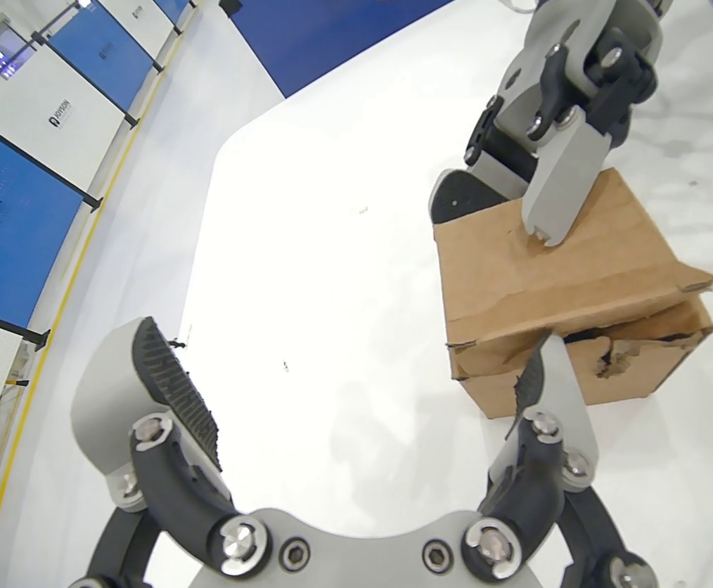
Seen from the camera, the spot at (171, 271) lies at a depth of 192.5 cm.
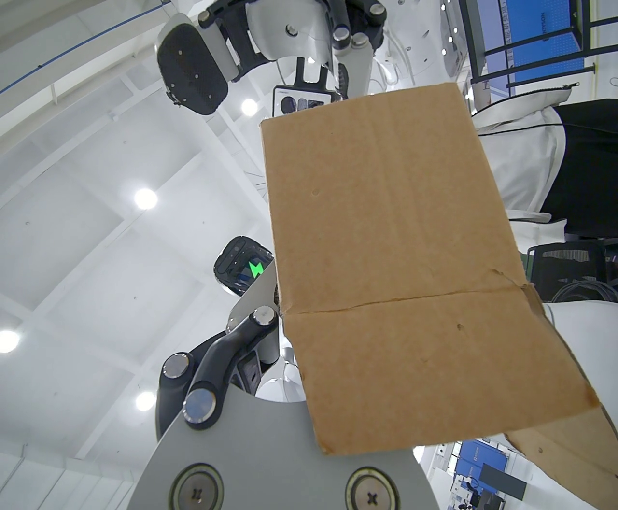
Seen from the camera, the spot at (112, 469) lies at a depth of 383.0 cm.
